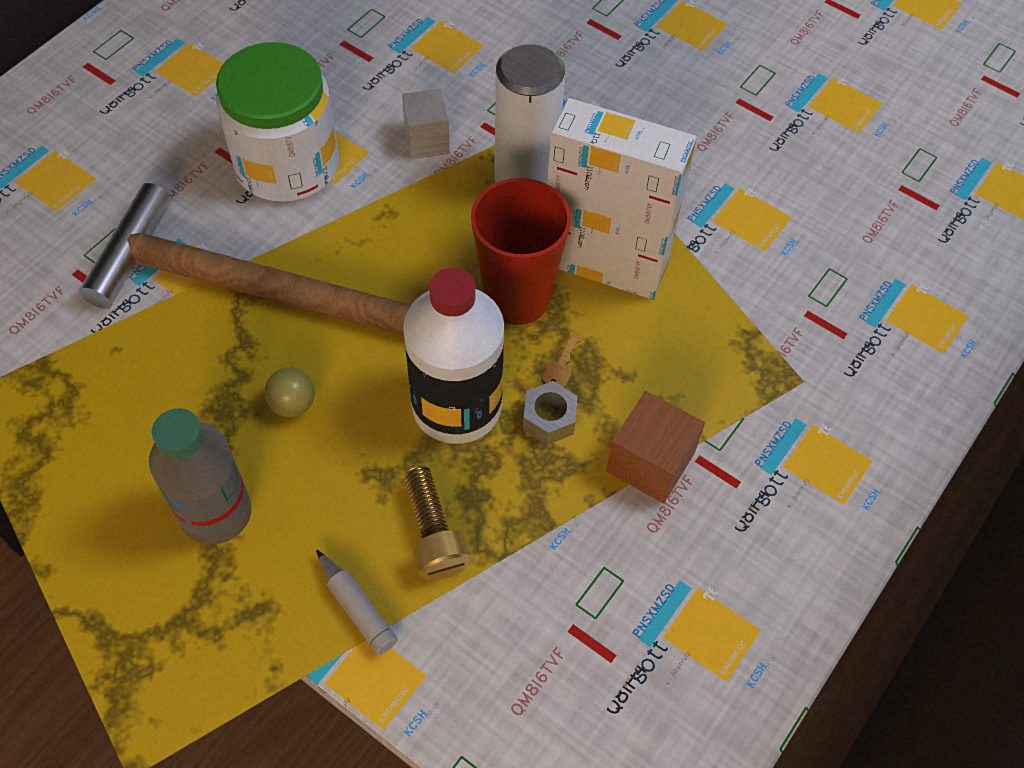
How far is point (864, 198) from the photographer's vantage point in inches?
39.73

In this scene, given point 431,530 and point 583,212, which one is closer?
point 431,530

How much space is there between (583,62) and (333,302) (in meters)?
0.352

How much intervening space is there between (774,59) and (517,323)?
381mm

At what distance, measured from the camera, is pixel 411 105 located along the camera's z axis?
99.6 cm

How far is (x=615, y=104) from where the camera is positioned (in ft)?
3.470

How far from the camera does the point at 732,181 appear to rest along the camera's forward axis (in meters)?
1.016

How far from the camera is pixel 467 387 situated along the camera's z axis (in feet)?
2.661

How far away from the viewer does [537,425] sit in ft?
2.846

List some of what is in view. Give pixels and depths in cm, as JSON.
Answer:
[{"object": "bottle", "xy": [198, 477], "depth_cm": 75.8}, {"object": "block", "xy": [426, 123], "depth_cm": 98.6}]

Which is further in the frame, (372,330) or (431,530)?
(372,330)

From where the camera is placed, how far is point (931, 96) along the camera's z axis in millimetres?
1071

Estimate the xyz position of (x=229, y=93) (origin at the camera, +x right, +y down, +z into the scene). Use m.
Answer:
(-0.220, -0.226, 0.916)

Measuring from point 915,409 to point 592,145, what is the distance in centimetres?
32.5

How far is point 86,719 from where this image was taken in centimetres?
148.1

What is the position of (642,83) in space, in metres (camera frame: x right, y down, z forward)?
(0.119, -0.274, 1.071)

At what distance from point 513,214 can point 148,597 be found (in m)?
0.386

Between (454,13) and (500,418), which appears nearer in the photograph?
(500,418)
